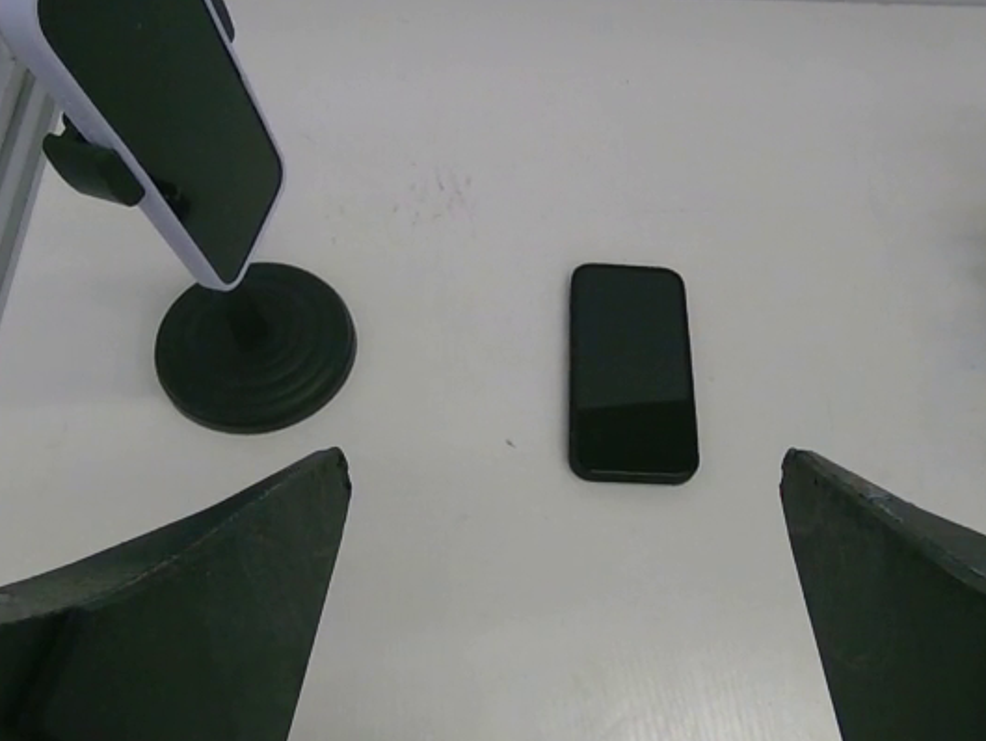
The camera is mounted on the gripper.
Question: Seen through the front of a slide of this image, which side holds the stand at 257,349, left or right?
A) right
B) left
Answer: B)

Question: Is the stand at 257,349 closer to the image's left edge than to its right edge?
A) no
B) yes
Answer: B)

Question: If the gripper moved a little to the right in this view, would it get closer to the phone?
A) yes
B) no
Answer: B)

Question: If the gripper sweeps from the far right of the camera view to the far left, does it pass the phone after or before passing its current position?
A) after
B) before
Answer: A)

